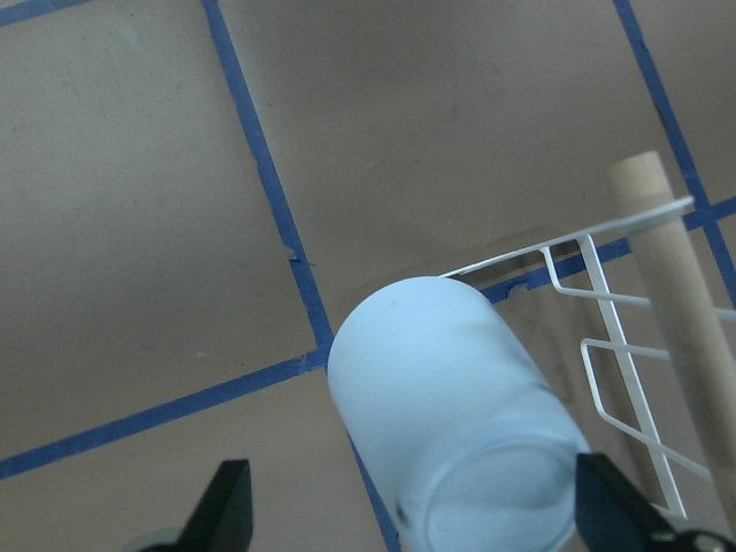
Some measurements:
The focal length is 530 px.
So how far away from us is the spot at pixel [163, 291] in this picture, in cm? 29.2 cm.
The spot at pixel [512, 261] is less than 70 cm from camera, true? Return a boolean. True
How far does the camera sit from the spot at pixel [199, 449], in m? 0.286 m.
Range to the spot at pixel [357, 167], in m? 0.307 m.
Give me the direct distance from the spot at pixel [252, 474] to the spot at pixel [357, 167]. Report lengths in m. 0.179 m.
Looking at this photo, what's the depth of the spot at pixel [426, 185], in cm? 30.9 cm.
